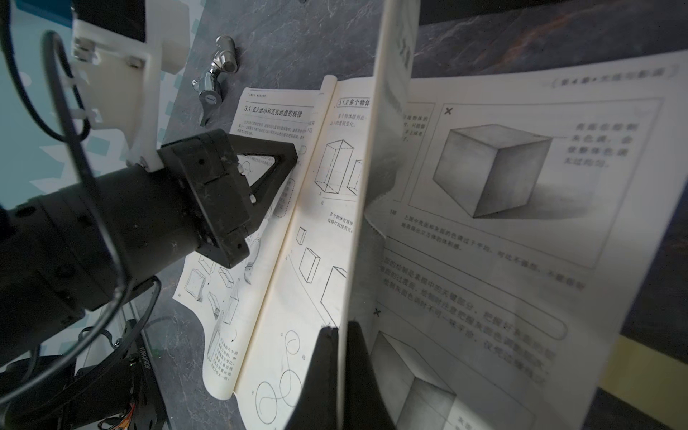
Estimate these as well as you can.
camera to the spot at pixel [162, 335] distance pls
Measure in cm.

approximately 34.3cm

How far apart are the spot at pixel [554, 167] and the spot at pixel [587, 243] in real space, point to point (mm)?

approximately 32mm

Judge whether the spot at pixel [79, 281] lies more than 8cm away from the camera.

yep

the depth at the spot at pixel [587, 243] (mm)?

approximately 97mm

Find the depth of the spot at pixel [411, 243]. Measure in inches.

approximately 5.7in

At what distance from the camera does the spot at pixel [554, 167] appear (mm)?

approximately 108mm

